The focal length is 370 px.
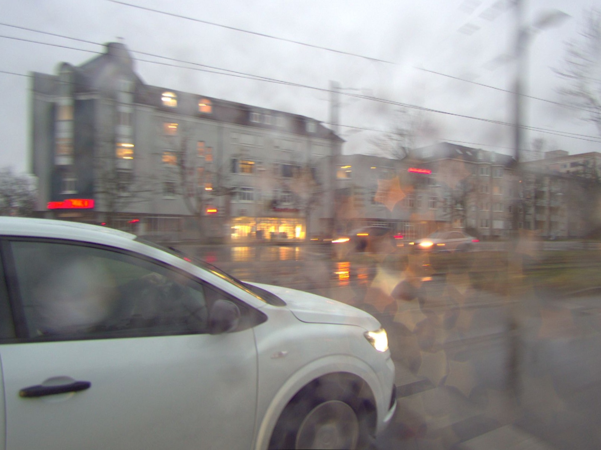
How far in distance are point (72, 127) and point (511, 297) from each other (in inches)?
1543

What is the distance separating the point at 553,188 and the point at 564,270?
4847 mm

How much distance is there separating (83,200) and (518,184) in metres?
37.0

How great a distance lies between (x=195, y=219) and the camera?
42.4 m

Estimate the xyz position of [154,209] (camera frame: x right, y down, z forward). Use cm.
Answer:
(-1568, -162, 4031)

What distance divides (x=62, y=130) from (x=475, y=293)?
39.3m

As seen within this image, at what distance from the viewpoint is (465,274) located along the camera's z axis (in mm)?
10914

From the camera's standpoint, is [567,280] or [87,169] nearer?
[567,280]

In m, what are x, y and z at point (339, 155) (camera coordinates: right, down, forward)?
(5.17, -8.78, 48.53)

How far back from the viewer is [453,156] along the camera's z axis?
59.1 metres

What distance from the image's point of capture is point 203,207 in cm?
4298

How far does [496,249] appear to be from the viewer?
21.9 meters

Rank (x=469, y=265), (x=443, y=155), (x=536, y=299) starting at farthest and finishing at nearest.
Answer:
(x=443, y=155) → (x=469, y=265) → (x=536, y=299)

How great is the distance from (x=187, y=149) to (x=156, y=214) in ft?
25.5

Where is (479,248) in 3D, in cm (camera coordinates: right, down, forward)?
(1089, 139, 2210)

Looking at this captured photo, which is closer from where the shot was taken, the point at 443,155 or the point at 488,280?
the point at 488,280

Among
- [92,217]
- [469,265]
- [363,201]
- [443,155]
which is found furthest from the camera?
[443,155]

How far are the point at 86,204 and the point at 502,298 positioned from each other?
36882 mm

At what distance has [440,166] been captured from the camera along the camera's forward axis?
183 feet

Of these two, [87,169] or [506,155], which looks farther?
[87,169]

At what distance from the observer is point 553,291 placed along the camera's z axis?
8.38 metres

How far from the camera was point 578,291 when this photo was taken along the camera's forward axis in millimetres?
8562

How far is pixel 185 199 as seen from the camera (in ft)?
122
